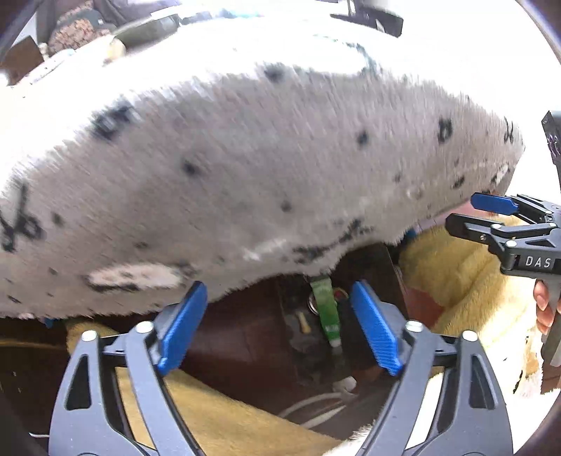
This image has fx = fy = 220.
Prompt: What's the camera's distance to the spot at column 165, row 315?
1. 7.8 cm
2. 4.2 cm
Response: 1

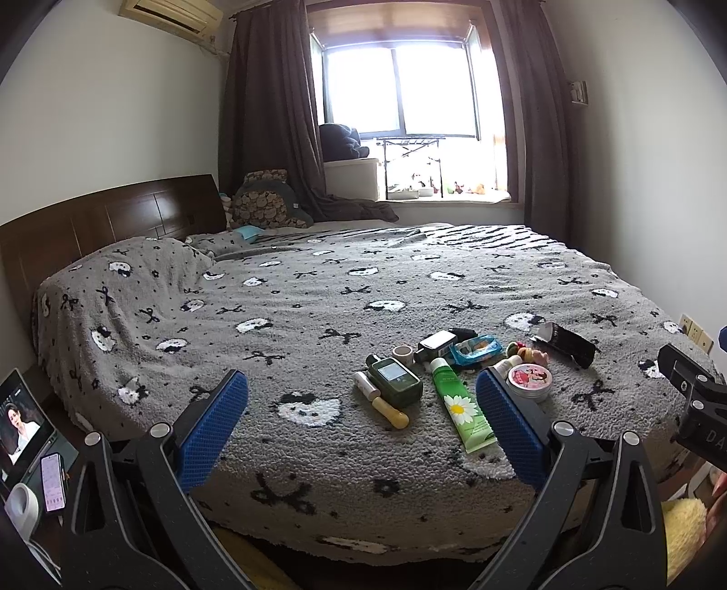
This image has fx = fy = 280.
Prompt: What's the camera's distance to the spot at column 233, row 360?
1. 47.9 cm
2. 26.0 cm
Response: 1

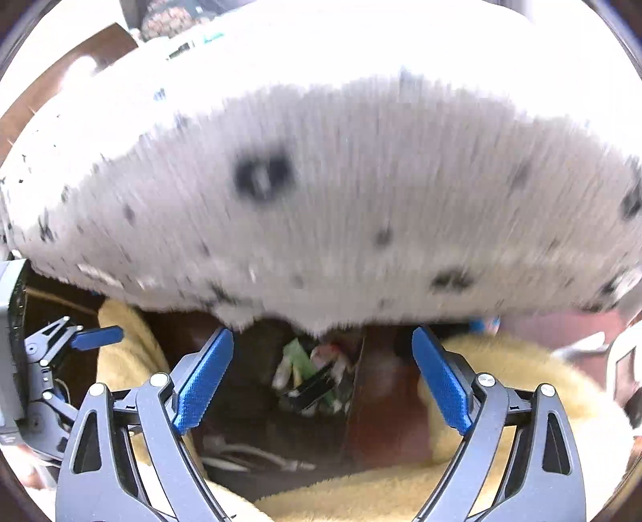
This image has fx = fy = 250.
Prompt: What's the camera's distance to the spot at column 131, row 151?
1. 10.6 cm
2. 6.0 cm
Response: 1

